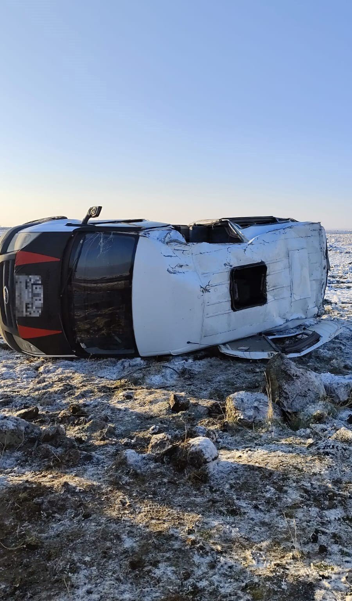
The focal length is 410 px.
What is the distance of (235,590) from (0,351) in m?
4.79

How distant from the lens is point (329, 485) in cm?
234

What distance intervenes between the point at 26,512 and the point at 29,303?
2829 mm

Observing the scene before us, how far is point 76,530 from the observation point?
6.56 ft

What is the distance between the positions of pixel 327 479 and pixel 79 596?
149 cm

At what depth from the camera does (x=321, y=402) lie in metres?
3.43

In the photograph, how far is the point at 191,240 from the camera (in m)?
6.96

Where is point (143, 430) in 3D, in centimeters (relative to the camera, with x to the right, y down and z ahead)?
(-25, 101, 314)

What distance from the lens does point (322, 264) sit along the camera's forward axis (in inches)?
235

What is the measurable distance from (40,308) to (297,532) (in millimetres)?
3479

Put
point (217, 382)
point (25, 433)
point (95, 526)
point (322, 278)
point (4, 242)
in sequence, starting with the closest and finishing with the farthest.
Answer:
point (95, 526), point (25, 433), point (217, 382), point (4, 242), point (322, 278)

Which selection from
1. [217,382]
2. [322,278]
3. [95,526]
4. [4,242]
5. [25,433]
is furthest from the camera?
[322,278]

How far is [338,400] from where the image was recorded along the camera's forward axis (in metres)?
3.59

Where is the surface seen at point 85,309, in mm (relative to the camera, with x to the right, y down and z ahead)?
(-1004, 98, 4492)

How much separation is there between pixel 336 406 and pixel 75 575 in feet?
8.14

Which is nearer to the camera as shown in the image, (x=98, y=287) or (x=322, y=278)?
(x=98, y=287)

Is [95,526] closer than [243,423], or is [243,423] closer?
[95,526]

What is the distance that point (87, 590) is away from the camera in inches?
65.6

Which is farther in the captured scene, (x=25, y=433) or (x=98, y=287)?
(x=98, y=287)

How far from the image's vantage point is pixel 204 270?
184 inches

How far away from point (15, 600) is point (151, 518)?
0.71 metres

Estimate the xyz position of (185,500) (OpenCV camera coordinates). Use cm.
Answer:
(6, 112, 226)

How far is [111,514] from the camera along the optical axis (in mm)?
2129
